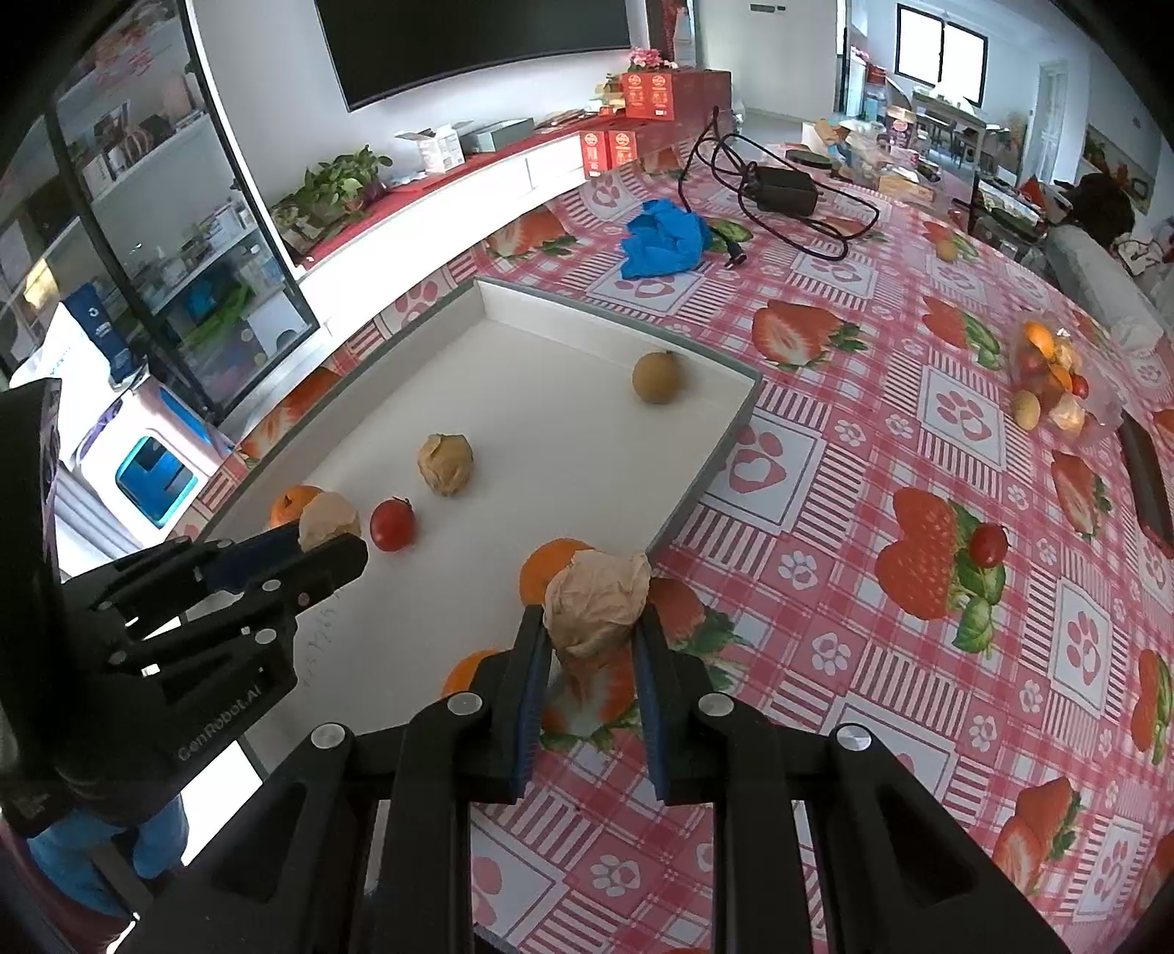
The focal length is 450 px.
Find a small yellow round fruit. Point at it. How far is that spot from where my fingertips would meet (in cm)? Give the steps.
Where the fingertips would meet: at (595, 625), depth ≈ 12.9 cm
Small yellow round fruit: at (658, 372), depth ≈ 23.0 cm
Forward = object depth - fingertip depth = 23.0 - 12.9 = 10.1 cm
Right of the fingertips ≈ 3.4 cm
Down from the fingertips ≈ -10.4 cm
Total distance = √(forward² + right² + down²) = √(10.1² + 3.4² + (-10.4)²) = 14.9 cm
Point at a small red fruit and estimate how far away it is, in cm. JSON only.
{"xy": [393, 521], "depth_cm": 19.7}
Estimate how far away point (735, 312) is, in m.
0.289
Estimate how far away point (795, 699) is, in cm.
15.7
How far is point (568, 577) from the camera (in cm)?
11.1
